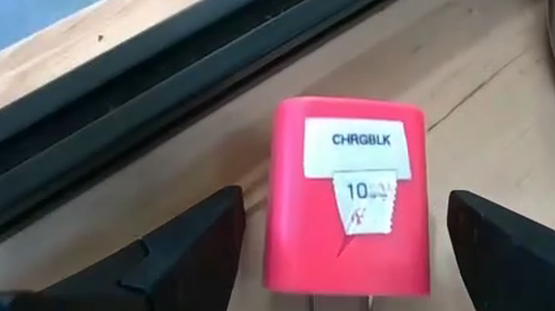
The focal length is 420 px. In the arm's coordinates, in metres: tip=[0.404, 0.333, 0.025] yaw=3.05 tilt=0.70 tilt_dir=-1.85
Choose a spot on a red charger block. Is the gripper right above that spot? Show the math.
Red charger block: pixel (345, 197)
Spot straight below the gripper: (344, 215)
Gap right in the image ≈ -0.007 m
Gap up in the image ≈ -0.002 m
Image right, in the arm's axes = (cos(yaw), sin(yaw)) = (cos(3.05), sin(3.05)) = (-0.996, 0.091)
Image up, in the arm's axes = (-sin(yaw), cos(yaw)) = (-0.091, -0.996)
Move = gap right × image right + gap up × image up = -0.007 × (-0.996, 0.091) + (-0.002) × (-0.091, -0.996) = (0.007, 0.001) m
New position = tip + move = (0.404, 0.333) + (0.007, 0.001) = (0.411, 0.334) m
Length of the move = √(0.007² + 0.001²) = 0.007 m
Lined up (within 0.02 m)? 0.007 < 0.02, so yes
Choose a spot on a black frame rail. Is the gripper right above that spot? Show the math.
Black frame rail: pixel (213, 34)
Spot straight below the gripper: (344, 215)
Gap right in the image ≈ -0.036 m
Gap up in the image ≈ 0.038 m
Image right, in the arm's axes = (cos(yaw), sin(yaw)) = (cos(3.05), sin(3.05)) = (-0.996, 0.091)
Image up, in the arm's axes = (-sin(yaw), cos(yaw)) = (-0.091, -0.996)
Move = gap right × image right + gap up × image up = -0.036 × (-0.996, 0.091) + 0.038 × (-0.091, -0.996) = (0.032, -0.041) m
New position = tip + move = (0.404, 0.333) + (0.032, -0.041) = (0.436, 0.292) m
Length of the move = √(0.032² + (-0.041)²) = 0.052 m
Lined up (within 0.02 m)? 0.052 ≥ 0.02, so no
